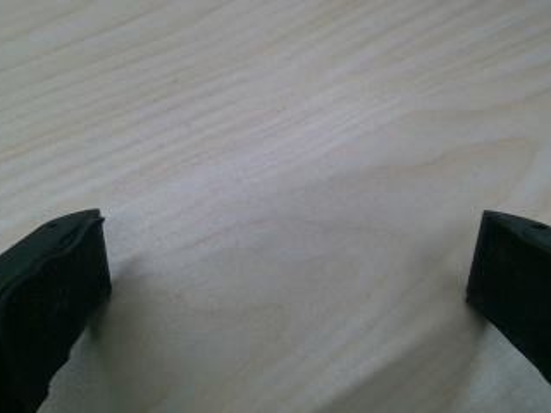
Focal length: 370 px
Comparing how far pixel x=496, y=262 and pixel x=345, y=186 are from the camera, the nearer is pixel x=496, y=262.
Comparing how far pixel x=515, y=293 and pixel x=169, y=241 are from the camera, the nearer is pixel x=515, y=293.
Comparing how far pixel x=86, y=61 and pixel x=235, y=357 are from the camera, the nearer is pixel x=235, y=357.
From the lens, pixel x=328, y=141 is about 11.7 cm away.
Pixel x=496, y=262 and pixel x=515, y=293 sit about 0.7 cm from each other.
